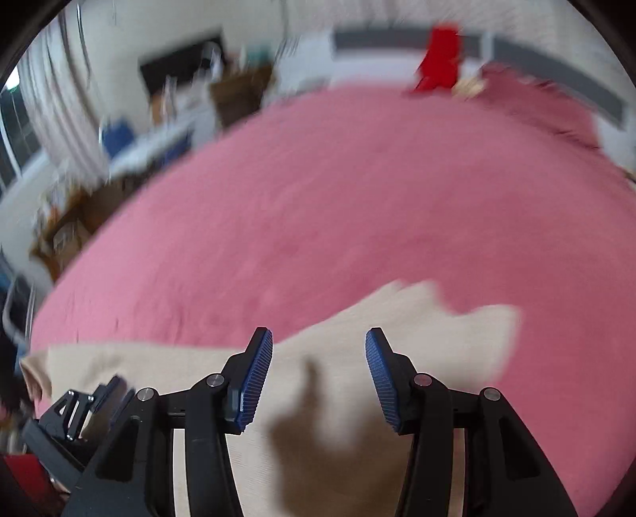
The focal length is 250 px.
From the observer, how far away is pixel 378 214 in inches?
12.72

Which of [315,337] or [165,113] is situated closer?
[315,337]

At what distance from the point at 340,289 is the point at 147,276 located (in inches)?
12.52

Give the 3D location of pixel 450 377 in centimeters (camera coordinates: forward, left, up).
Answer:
(16.9, -11.1, -9.0)

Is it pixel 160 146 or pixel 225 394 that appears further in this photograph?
pixel 160 146

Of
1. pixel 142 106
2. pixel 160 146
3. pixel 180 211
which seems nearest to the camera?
pixel 180 211

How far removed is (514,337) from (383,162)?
371 mm

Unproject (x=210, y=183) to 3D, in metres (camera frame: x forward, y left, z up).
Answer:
(0.500, 0.247, 0.199)

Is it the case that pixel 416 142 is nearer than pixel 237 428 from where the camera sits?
No

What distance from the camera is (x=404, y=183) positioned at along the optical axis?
365mm

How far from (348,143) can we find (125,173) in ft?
3.706

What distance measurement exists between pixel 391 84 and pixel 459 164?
110.3 centimetres

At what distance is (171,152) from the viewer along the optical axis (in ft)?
3.377

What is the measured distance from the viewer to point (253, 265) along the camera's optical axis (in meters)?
0.304

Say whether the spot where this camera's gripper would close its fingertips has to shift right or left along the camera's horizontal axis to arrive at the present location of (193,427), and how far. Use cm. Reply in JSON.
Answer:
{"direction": "left", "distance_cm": 3.8}

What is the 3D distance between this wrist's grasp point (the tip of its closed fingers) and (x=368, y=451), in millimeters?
106

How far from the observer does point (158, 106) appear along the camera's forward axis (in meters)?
1.233

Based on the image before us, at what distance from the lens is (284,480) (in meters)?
0.139

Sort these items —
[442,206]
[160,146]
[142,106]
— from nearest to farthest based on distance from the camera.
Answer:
[442,206], [160,146], [142,106]

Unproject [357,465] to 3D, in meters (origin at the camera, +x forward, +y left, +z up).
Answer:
(0.138, -0.030, -0.145)

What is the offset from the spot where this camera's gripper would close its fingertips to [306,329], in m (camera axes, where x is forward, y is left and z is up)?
(0.104, 0.012, -0.021)

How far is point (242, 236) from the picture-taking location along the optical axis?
34.8 cm

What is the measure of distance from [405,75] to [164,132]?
146.8 centimetres

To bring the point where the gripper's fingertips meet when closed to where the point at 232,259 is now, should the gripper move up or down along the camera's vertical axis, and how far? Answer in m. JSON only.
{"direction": "up", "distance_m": 0.051}

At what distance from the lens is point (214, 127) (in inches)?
59.35

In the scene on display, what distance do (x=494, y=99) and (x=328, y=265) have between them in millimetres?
1288

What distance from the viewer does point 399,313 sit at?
224 mm
